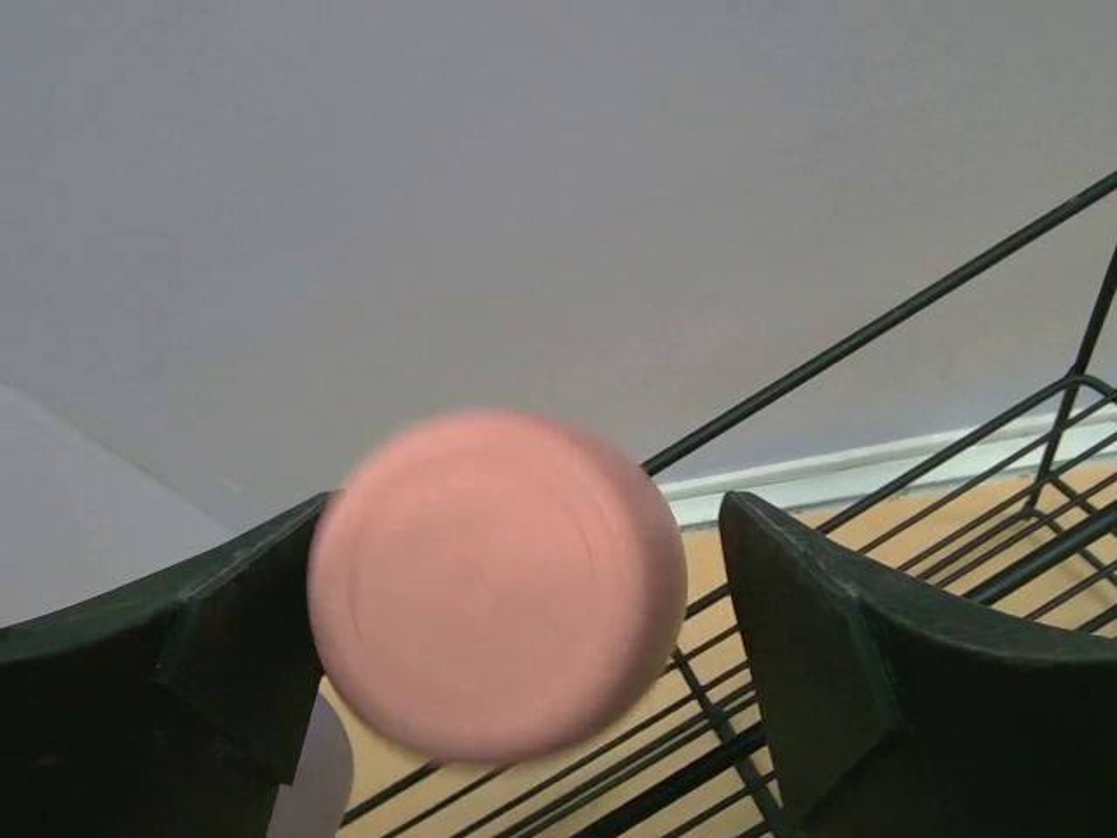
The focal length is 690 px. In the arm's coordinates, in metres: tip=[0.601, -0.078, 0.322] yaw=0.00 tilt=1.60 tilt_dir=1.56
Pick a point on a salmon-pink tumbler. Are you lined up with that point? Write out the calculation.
Salmon-pink tumbler: pixel (498, 580)
Spot straight below the gripper: (730, 797)
Gap right in the picture ≈ 0.005 m (measured in the arm's xy plane; from this camera angle, the point appears left of the landing spot)
Gap up in the picture ≈ -0.034 m (measured in the arm's xy plane; from this camera angle, the point appears above the landing spot)
Picture right, in the arm's axes = (cos(yaw), sin(yaw)) = (cos(0.00), sin(0.00)) = (1.000, 0.000)
Picture up, in the arm's axes = (-sin(yaw), cos(yaw)) = (0.000, 1.000)
Move = gap right × picture right + gap up × picture up = 0.005 × (1.000, 0.000) + (-0.034) × (0.000, 1.000) = (0.005, -0.034) m
Goal = tip + move = (0.601, -0.078) + (0.005, -0.034) = (0.606, -0.112) m
Length of the move = √(0.005² + (-0.034)²) = 0.034 m
Lined up (within 0.02 m)? 0.034 ≥ 0.02, so no
